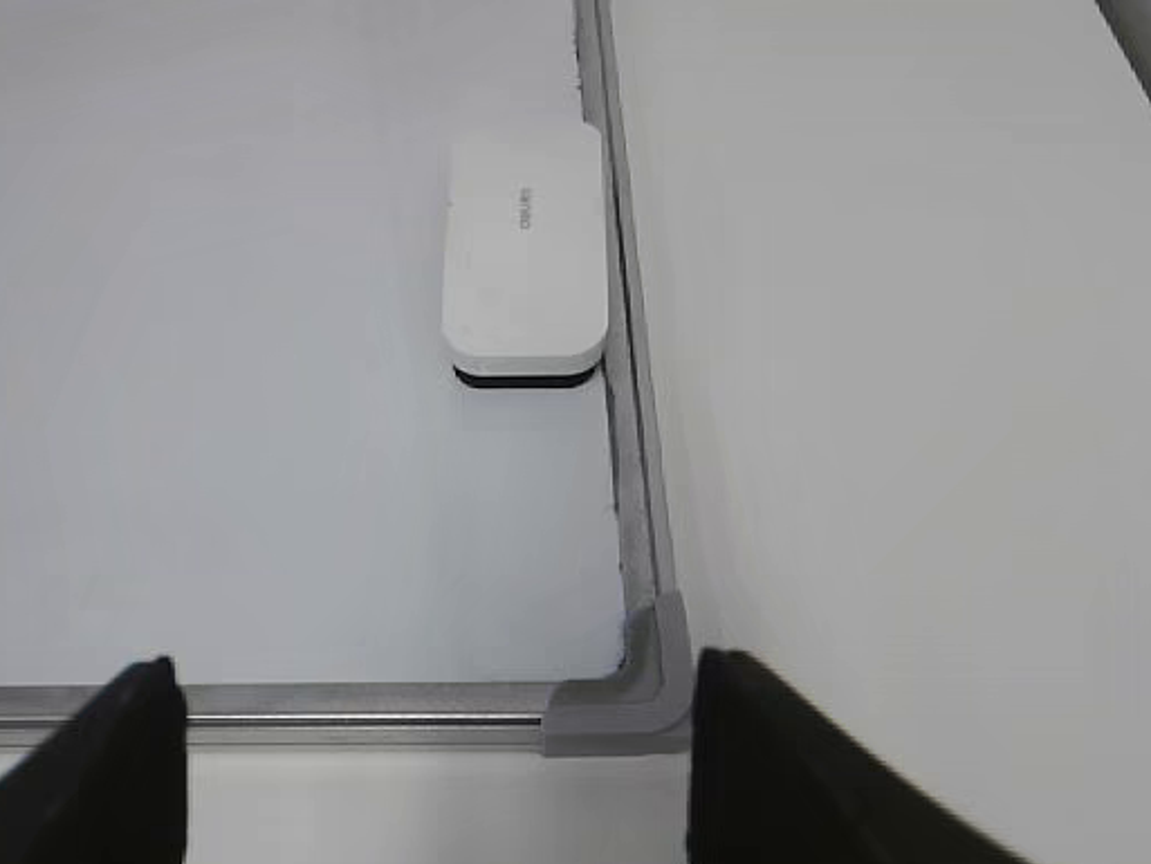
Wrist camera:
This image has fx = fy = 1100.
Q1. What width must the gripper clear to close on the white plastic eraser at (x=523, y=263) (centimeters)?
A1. 6.6 cm.

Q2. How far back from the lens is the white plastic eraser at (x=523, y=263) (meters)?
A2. 0.449 m.

